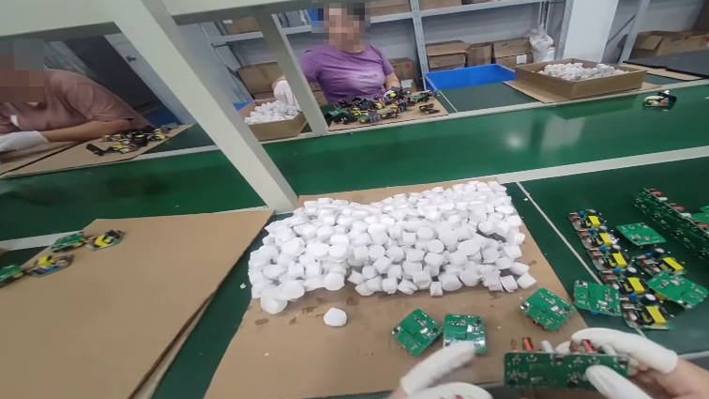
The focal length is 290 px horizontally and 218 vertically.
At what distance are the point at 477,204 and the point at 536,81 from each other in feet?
2.890

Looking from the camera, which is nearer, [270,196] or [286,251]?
[286,251]

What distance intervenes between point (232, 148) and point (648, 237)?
589 mm

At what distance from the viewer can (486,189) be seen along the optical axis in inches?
17.43

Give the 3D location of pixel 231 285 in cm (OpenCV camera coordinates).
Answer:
(-15.9, 15.2, 46.8)

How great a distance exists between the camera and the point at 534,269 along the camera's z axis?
337 mm

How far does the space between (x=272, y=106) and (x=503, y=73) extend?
4.545 ft

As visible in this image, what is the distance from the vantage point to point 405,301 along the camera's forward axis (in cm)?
35.7

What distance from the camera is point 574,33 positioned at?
7.496ft

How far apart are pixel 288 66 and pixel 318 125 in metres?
0.213

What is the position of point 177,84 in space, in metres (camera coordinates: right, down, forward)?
(-0.203, -0.185, 0.392)

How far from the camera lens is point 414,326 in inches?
12.26

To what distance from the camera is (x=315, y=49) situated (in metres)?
1.198

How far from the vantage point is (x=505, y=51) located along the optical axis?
263.5 cm

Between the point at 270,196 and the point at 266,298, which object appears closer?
the point at 266,298

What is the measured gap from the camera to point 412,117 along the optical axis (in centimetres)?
87.1

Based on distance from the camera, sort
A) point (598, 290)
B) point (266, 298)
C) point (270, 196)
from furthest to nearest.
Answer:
point (270, 196) > point (266, 298) > point (598, 290)

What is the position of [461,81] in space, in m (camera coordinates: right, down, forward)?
(0.703, -1.036, 1.751)

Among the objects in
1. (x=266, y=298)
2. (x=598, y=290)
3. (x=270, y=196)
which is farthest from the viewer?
(x=270, y=196)

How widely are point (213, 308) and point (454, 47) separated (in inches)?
133.54

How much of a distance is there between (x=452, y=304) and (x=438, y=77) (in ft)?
6.573

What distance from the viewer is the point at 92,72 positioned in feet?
19.594
